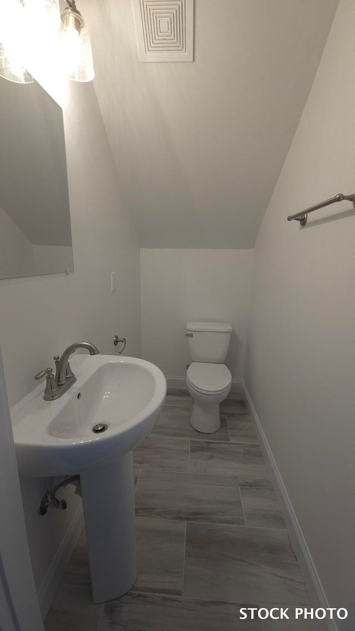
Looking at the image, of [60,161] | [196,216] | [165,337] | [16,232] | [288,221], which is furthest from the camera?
[165,337]

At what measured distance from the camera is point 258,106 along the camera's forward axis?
1226mm

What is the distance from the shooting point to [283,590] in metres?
0.99

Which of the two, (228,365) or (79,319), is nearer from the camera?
(79,319)

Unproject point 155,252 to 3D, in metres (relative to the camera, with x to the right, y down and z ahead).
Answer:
(-0.19, -0.56, 2.16)

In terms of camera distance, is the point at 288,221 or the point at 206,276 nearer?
the point at 288,221

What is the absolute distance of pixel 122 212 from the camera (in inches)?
64.9

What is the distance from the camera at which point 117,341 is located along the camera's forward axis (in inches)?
61.3

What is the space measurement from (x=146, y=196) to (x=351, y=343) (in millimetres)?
1516

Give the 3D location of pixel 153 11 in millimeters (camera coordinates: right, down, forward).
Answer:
(-96, -1207, 967)

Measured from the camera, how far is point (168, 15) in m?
0.98

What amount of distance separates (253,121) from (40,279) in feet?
4.35

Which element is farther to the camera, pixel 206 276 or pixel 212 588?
pixel 206 276

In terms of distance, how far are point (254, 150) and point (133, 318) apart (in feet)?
4.68

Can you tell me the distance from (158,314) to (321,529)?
176 cm

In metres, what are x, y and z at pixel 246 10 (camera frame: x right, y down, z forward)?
(0.27, -1.21, 0.97)

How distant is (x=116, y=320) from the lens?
63.0 inches

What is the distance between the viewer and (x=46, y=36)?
0.75 m

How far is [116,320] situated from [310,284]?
1.14 meters

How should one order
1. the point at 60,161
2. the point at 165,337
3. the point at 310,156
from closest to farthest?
the point at 60,161 → the point at 310,156 → the point at 165,337

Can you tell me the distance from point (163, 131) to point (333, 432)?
1.65 metres

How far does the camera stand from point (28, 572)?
1.87 feet

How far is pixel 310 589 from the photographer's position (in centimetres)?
96
